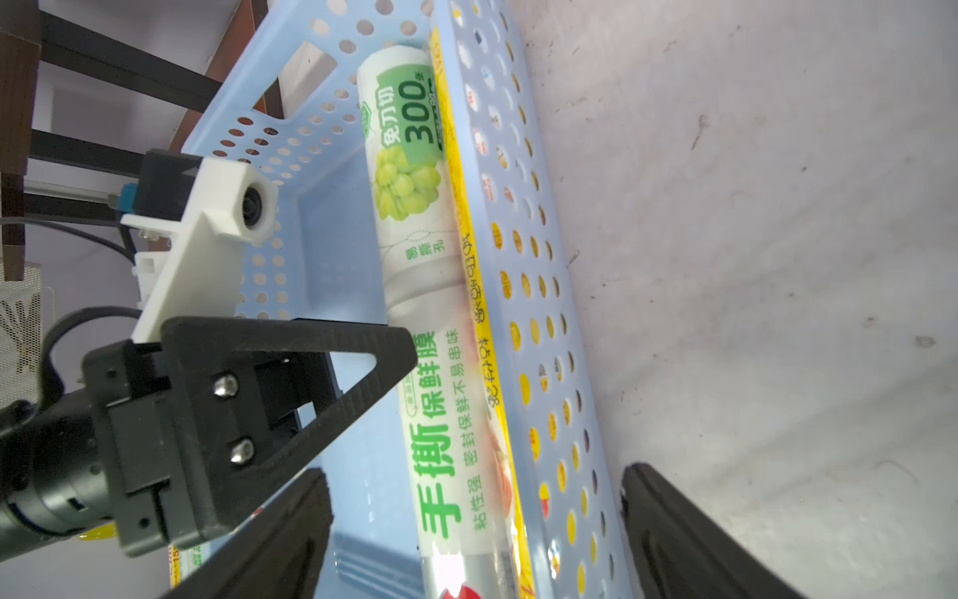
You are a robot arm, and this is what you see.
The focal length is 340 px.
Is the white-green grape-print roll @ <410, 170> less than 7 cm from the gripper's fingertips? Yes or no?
No.
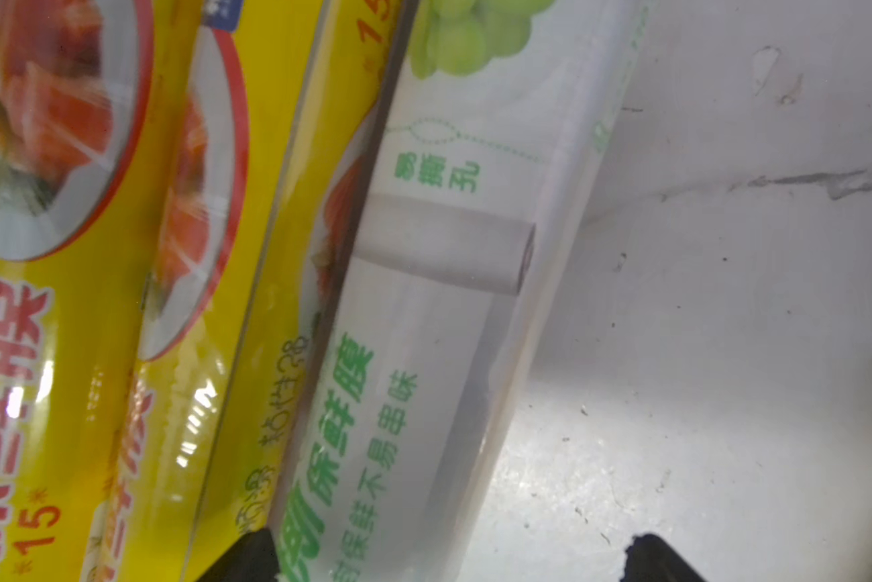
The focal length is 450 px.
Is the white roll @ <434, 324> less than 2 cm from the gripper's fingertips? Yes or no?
No.
